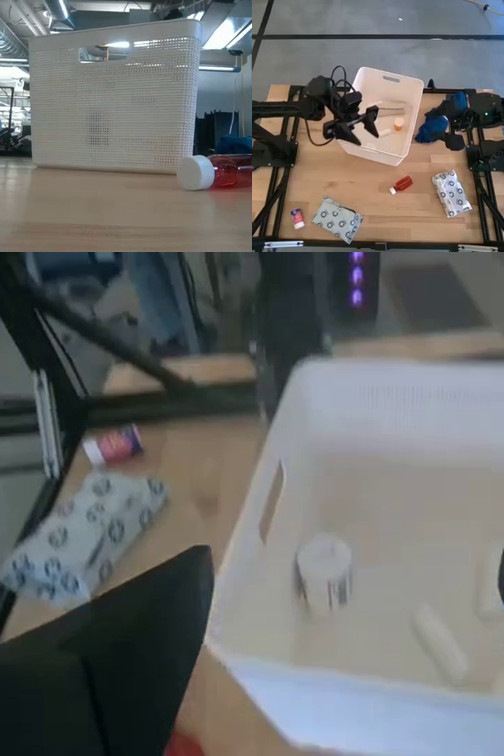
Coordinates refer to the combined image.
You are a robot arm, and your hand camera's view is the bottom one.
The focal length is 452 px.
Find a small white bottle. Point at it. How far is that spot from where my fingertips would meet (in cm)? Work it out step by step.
Where the fingertips would meet: pixel (354, 575), depth ≈ 10.9 cm
Small white bottle: pixel (322, 570), depth ≈ 41.8 cm
Forward = object depth − fingertip depth = 41.8 − 10.9 = 30.9 cm
Right of the fingertips ≈ 0.0 cm
Down from the fingertips ≈ 4.8 cm
Total distance = √(forward² + right² + down²) = √(30.9² + 0.0² + 4.8²) = 31.3 cm
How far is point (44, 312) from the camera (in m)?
0.631
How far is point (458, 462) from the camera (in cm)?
46.8
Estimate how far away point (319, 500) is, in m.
0.527
